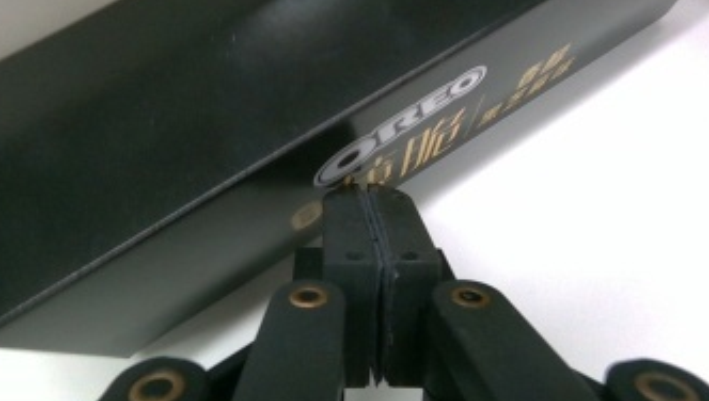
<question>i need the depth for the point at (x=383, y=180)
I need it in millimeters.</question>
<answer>117</answer>
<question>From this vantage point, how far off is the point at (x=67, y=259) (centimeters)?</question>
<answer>7.2</answer>
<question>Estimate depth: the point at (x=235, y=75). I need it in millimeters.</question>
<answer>83</answer>
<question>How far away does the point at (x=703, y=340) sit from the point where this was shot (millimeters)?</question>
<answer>123</answer>
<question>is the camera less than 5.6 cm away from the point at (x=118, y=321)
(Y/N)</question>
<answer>N</answer>
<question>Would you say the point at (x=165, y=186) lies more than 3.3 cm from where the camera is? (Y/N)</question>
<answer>Y</answer>
